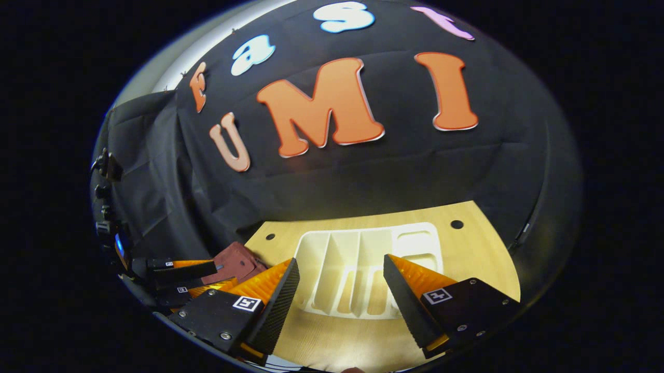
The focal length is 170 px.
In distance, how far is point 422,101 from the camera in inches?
11.59

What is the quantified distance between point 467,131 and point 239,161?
0.753 meters

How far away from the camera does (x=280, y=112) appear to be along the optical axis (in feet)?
1.327

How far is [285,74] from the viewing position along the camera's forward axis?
0.337 m

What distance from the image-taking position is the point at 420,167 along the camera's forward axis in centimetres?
41.3

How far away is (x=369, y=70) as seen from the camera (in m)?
0.281

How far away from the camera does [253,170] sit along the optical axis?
1.875 feet

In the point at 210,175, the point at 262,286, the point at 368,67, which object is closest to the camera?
the point at 262,286

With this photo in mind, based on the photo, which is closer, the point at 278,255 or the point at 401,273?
the point at 401,273

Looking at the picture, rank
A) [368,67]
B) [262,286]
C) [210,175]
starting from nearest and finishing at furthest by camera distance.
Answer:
[262,286]
[368,67]
[210,175]

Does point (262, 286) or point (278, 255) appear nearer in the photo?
point (262, 286)

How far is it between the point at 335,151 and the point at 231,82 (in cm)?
49.1

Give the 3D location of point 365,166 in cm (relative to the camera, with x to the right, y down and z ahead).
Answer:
(9.0, -7.6, 45.8)

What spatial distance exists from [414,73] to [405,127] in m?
0.161

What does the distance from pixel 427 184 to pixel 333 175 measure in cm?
29.1

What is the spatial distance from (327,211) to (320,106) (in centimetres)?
42.0

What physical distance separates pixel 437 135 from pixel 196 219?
1126 millimetres

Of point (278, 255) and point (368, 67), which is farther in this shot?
point (278, 255)

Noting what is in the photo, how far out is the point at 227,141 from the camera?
51.8cm

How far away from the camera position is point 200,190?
2.095ft

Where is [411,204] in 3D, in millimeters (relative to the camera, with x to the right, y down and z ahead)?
(265, 54, 524)

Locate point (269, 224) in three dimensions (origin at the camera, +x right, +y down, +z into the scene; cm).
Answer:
(-30.9, 18.7, 74.7)

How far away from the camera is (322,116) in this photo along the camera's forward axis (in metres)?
0.385
